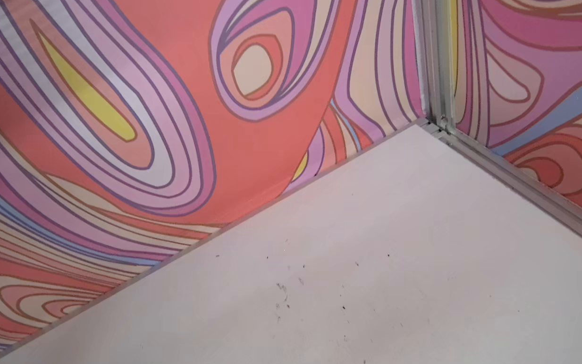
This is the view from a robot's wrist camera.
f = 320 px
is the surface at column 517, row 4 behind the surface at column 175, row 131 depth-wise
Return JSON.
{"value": false}
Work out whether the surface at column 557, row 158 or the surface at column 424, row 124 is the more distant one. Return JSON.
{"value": "surface at column 424, row 124"}
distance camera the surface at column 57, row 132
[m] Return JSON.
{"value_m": 0.446}
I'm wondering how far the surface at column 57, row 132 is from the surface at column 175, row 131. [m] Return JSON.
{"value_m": 0.143}
